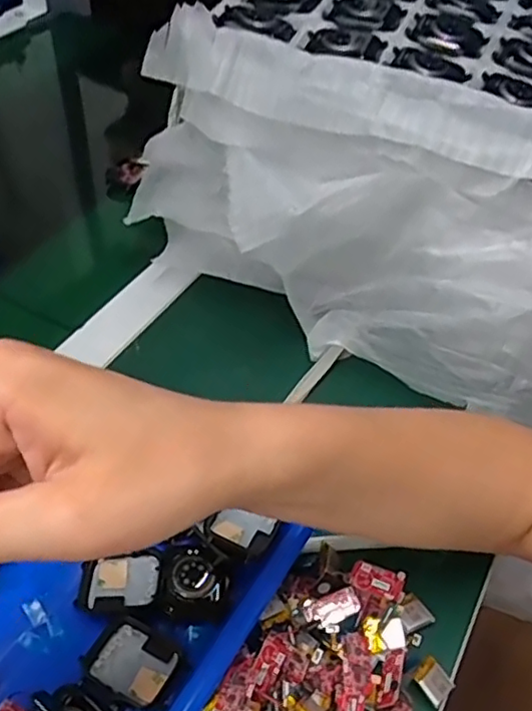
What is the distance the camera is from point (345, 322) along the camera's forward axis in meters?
0.457

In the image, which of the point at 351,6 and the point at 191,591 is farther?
the point at 351,6

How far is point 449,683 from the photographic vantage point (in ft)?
0.992

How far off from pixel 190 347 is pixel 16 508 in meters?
0.316

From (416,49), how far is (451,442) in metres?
0.250

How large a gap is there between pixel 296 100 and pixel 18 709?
13.96 inches

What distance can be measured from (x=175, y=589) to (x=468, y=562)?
0.163 meters

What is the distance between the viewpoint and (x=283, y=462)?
0.683ft

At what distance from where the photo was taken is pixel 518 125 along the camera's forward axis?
38.0cm

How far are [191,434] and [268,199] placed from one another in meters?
0.250

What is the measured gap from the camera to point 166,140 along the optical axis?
490mm

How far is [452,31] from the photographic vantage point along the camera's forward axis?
431 millimetres

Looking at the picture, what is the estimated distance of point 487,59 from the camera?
0.419 m

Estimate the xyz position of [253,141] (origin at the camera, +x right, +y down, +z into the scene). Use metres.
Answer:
(-0.008, -0.123, 0.422)

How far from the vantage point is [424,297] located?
0.423m

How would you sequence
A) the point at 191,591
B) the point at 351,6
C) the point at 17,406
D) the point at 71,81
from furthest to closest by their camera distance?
the point at 71,81, the point at 351,6, the point at 191,591, the point at 17,406

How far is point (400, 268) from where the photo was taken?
434 millimetres

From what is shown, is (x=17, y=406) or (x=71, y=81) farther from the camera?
(x=71, y=81)

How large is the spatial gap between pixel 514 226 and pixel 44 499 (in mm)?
330

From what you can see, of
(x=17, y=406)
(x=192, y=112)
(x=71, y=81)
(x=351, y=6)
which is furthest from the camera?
(x=71, y=81)

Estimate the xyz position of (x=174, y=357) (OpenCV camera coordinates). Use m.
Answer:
(-0.068, 0.007, 0.473)

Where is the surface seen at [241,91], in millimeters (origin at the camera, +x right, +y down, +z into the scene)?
(-14, -145, 404)
